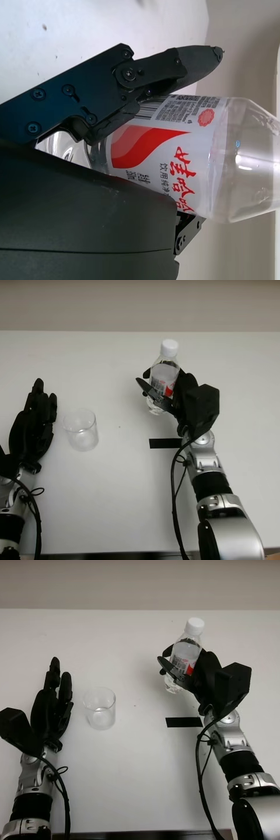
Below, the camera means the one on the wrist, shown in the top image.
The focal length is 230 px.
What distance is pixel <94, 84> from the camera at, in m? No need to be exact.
0.08 m.
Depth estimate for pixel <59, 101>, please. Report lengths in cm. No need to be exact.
7 cm.
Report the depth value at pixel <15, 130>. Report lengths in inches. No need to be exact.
3 in.
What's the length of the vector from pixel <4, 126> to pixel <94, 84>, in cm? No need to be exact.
3 cm.
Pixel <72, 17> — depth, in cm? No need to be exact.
25 cm.
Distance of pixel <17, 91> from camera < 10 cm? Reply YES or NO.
NO.
